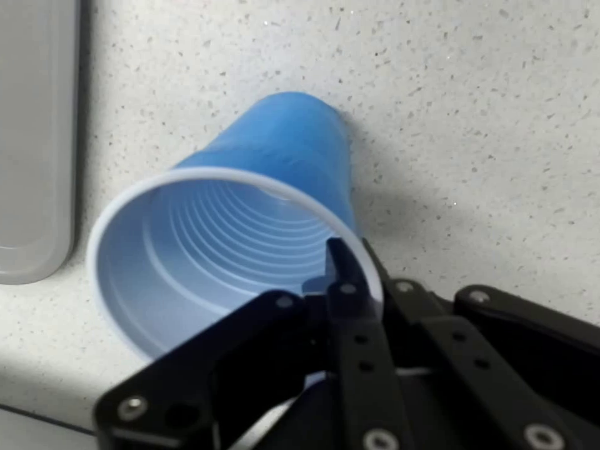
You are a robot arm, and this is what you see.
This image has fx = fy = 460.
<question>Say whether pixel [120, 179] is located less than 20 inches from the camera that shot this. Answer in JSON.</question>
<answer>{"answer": true}</answer>
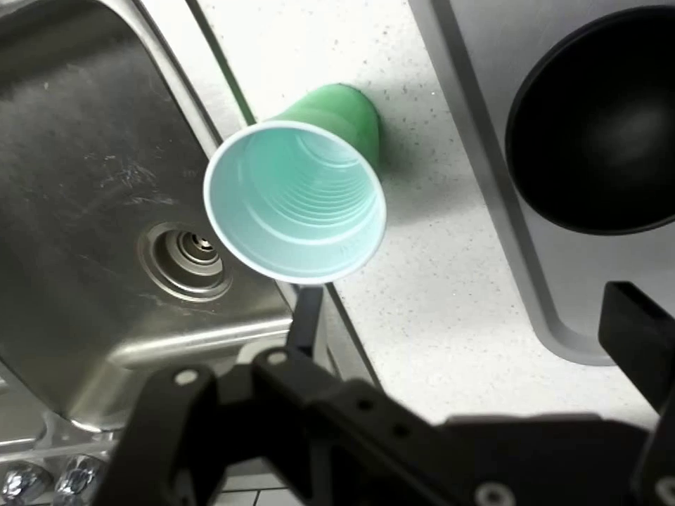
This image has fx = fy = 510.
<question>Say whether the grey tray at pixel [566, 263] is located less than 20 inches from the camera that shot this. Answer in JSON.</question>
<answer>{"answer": true}</answer>
